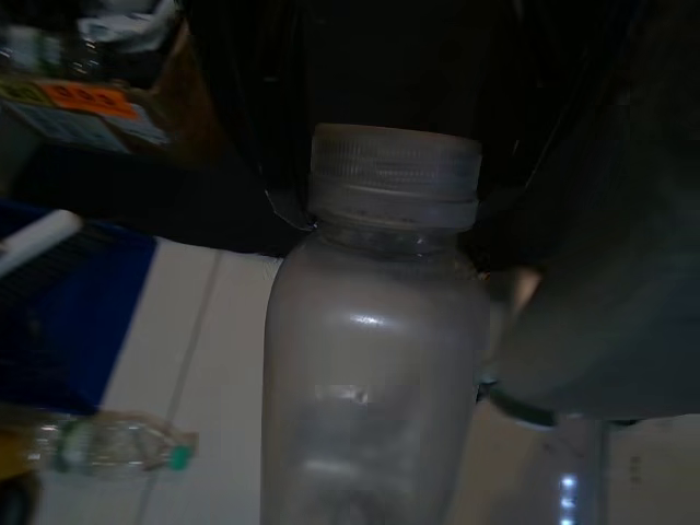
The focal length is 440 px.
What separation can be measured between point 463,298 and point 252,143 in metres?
0.05

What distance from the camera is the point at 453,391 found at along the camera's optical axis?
0.332ft

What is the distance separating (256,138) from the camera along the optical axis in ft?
0.24

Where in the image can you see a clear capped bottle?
(372, 360)

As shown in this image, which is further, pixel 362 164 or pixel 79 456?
pixel 79 456

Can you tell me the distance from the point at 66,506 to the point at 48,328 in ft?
0.67

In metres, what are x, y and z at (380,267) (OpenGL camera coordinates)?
(0.005, 0.000, -0.087)

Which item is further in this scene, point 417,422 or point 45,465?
point 45,465

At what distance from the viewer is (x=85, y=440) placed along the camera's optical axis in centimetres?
46.4

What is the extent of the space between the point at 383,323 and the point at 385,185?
27mm

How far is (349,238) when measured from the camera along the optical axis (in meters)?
0.09

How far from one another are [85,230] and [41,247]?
0.05 m

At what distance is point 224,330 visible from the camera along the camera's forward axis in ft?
1.73

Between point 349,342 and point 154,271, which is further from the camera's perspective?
point 154,271

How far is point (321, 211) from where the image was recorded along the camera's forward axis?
0.09 m

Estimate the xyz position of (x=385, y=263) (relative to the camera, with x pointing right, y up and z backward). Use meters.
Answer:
(0.006, 0.001, -0.087)

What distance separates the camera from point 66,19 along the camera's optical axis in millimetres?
446

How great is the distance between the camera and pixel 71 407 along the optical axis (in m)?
0.49
